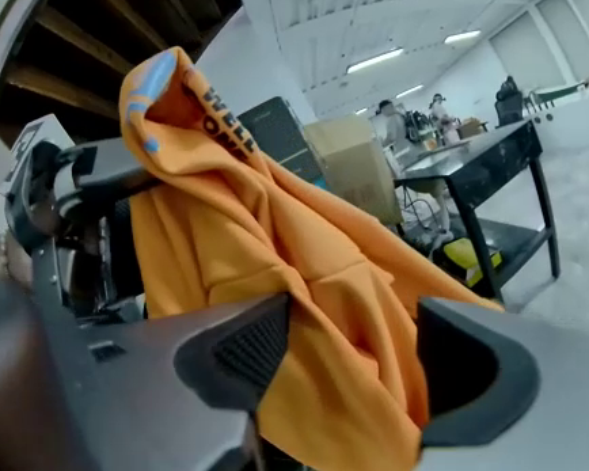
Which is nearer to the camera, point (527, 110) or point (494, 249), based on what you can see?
point (494, 249)

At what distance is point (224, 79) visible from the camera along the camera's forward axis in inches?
55.31

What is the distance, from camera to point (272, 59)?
154.1 cm

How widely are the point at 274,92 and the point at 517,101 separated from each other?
316.3cm

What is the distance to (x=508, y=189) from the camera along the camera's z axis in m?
1.41

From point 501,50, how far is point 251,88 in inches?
234.04

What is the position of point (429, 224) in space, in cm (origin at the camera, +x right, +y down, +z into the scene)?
(79.5, -4.0, 104.6)

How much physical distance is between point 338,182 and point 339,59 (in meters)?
3.25

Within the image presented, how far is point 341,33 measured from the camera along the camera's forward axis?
6.462 feet

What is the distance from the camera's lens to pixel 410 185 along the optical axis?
88.8 cm

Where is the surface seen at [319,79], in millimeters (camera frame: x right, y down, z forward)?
(318, -2818, 3049)

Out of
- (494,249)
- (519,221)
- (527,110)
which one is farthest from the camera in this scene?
(527,110)

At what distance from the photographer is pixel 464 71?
283.9cm

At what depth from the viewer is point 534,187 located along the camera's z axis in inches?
42.94

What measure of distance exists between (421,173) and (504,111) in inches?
112.37

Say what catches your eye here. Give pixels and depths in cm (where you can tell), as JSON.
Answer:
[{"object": "black table", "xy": [491, 173], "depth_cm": 43.3}, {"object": "orange garment", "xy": [280, 254]}]

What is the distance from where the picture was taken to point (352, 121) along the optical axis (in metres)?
0.86

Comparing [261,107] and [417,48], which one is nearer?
[261,107]
